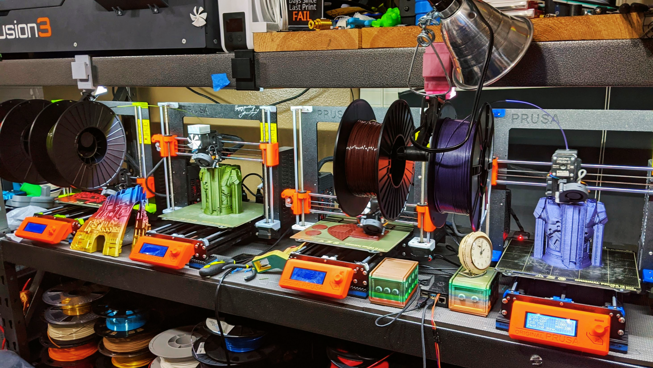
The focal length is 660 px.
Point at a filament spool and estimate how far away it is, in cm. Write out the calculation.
Pixel: (460, 167)
Edge pixels: (443, 225), (484, 104)
Size in the image = √((484 − 443)² + (225 − 104)²) = 128 px
Real size ≈ 19.5 cm
Depth = focal length × real size ÷ size in the image = 660 × 19.5 ÷ 128 = 100.5 cm
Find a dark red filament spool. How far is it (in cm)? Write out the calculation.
Pixel: (363, 158)
Edge pixels: (361, 196), (365, 121)
Size in the image = √((365 − 361)² + (196 − 121)²) = 75 px
Real size ≈ 12.1 cm
Depth = focal length × real size ÷ size in the image = 660 × 12.1 ÷ 75 = 106.5 cm
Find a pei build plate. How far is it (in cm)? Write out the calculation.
Pixel: (586, 276)
Edge pixels: (499, 260), (638, 277)
Size in the image = √((638 − 499)² + (277 − 260)²) = 140 px
Real size ≈ 26.0 cm
Depth = focal length × real size ÷ size in the image = 660 × 26.0 ÷ 140 = 122.6 cm
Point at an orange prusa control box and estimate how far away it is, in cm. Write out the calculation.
Pixel: (560, 326)
Edge pixels: (510, 317), (608, 337)
Size in the image = √((608 − 510)² + (337 − 317)²) = 100 px
Real size ≈ 16.6 cm
Depth = focal length × real size ÷ size in the image = 660 × 16.6 ÷ 100 = 109.6 cm
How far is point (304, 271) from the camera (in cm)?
131.2
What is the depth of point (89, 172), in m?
1.436
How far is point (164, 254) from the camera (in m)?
1.440
